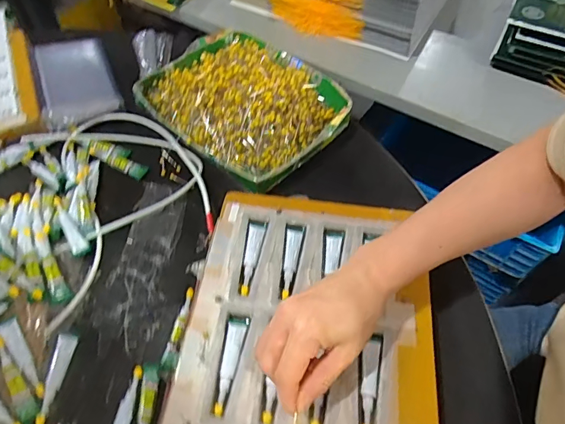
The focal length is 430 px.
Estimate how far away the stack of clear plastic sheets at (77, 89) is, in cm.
63.5
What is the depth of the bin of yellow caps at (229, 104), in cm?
59.8
